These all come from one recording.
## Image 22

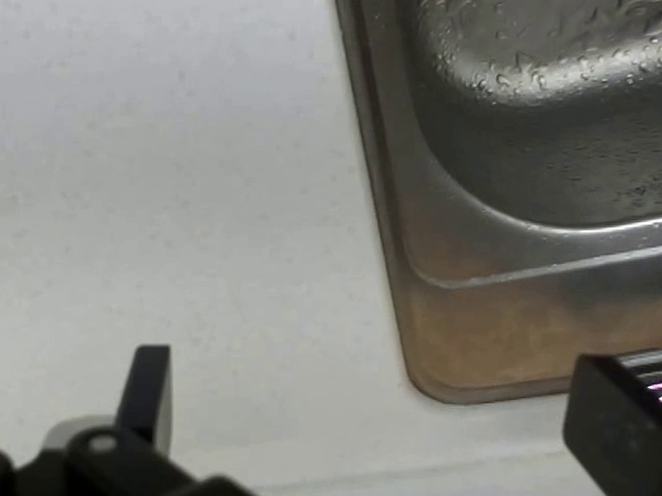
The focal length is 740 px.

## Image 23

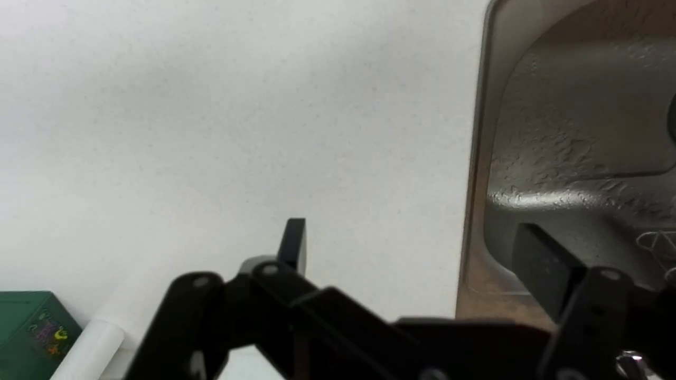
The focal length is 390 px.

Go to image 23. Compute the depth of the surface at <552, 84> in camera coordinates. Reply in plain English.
From where the picture was taken, the surface at <552, 84> is about 22.1 inches away.

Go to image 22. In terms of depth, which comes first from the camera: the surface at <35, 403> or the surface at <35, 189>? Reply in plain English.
Measured from the camera, the closer of the surface at <35, 403> and the surface at <35, 189> is the surface at <35, 189>.

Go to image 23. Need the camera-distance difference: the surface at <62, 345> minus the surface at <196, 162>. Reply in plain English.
Along the viewing axis, the surface at <62, 345> lies beyond the surface at <196, 162> by 7.5 inches.

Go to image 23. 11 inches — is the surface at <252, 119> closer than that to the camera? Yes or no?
no

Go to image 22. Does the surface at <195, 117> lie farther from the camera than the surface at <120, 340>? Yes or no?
no

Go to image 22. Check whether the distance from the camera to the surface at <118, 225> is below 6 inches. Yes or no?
no

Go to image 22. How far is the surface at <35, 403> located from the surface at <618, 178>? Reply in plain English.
The actual distance between the surface at <35, 403> and the surface at <618, 178> is close to 15.5 inches.

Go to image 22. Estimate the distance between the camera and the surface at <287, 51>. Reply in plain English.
Looking through the camera, the surface at <287, 51> is about 13.9 inches away.

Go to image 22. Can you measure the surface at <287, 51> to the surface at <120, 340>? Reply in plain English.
Measured in 3D, the distance from the surface at <287, 51> to the surface at <120, 340> is 8.0 inches.

